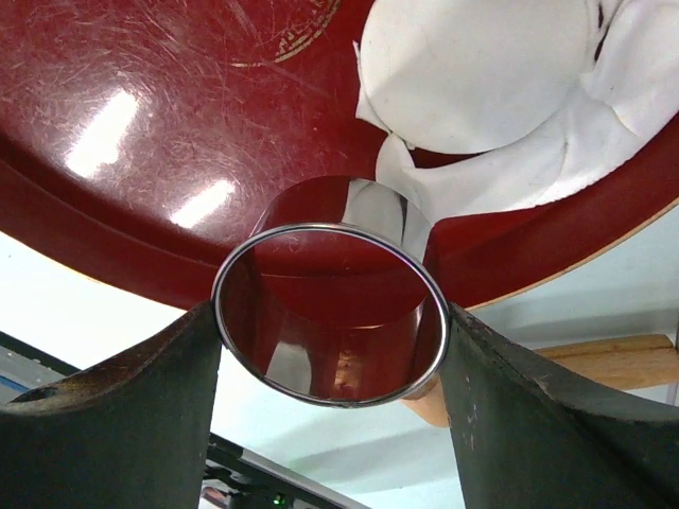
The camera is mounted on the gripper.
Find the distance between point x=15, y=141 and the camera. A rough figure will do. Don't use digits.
Eighteen centimetres
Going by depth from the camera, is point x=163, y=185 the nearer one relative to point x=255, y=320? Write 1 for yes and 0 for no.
0
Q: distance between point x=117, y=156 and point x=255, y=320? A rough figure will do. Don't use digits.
Nine centimetres
